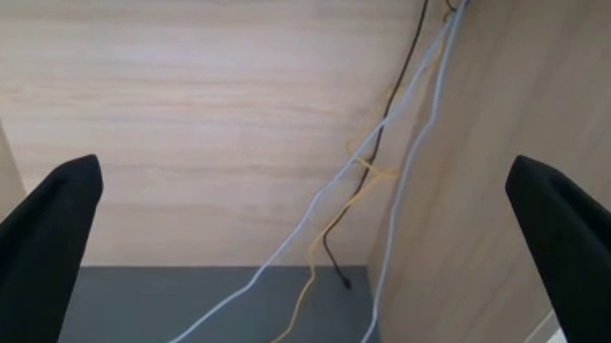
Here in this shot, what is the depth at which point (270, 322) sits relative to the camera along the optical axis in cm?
113.9

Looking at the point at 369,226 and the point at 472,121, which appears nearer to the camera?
the point at 472,121

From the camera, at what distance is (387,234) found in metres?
1.113

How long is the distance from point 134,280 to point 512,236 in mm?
810

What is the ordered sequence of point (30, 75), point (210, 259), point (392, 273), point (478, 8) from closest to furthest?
1. point (478, 8)
2. point (30, 75)
3. point (392, 273)
4. point (210, 259)

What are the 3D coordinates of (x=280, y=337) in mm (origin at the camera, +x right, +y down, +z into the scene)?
(-53, 343, 1116)

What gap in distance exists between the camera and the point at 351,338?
3.726ft

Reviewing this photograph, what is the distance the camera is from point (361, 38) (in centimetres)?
86.2

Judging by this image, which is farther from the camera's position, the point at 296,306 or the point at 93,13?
the point at 296,306

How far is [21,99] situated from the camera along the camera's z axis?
0.877 meters

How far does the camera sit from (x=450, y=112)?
84.7 centimetres

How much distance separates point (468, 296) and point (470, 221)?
10.5 centimetres

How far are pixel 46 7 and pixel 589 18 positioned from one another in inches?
27.08

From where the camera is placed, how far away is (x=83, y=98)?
2.915 feet

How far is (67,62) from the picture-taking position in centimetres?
84.0

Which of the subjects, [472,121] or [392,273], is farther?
[392,273]

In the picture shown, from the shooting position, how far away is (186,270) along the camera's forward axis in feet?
3.940

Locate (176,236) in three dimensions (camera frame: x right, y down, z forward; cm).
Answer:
(-27.4, 14.0, 114.5)

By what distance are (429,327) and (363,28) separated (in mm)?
491

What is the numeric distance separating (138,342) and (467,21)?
839mm

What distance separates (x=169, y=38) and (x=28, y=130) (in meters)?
0.315

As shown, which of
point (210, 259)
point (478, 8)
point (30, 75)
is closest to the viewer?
point (478, 8)

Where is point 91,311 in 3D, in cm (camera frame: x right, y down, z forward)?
(-44.6, 29.3, 110.9)
